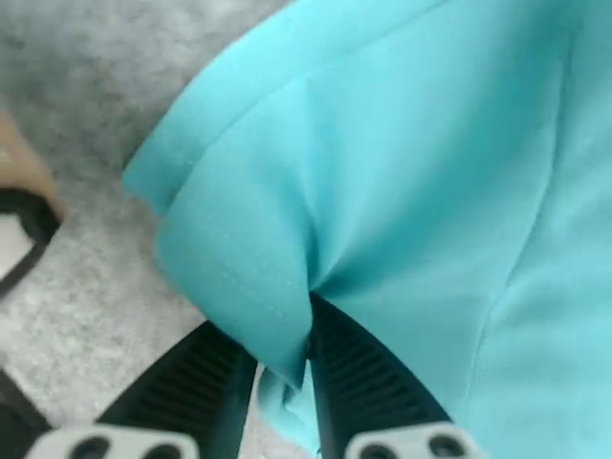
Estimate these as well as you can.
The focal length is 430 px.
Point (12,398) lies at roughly 16.0 cm from the camera.
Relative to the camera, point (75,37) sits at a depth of 8.4 cm.
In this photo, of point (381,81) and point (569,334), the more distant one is point (569,334).
